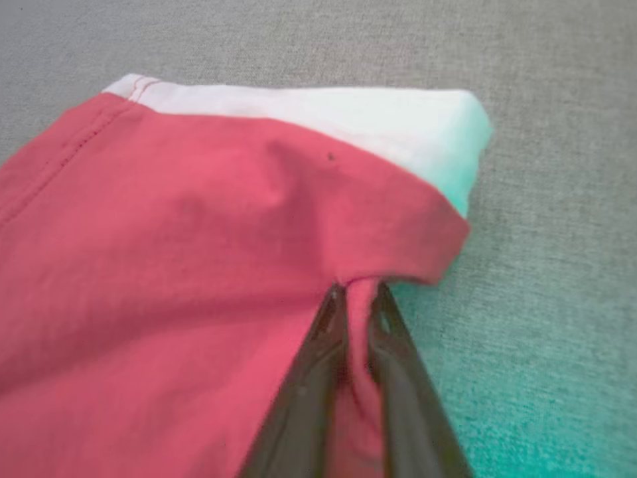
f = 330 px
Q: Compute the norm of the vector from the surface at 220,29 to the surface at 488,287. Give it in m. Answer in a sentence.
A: The Euclidean distance from the surface at 220,29 to the surface at 488,287 measures 0.184 meters.
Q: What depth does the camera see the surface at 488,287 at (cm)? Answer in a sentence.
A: The camera is separated from the surface at 488,287 by 9.2 centimeters.
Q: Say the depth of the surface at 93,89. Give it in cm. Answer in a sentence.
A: The surface at 93,89 is at a depth of 19.6 centimeters.
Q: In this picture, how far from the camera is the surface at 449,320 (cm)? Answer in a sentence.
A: The depth of the surface at 449,320 is 9.2 centimeters.
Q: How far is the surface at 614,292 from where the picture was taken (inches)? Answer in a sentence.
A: The depth of the surface at 614,292 is 3.2 inches.
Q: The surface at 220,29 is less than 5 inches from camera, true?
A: No
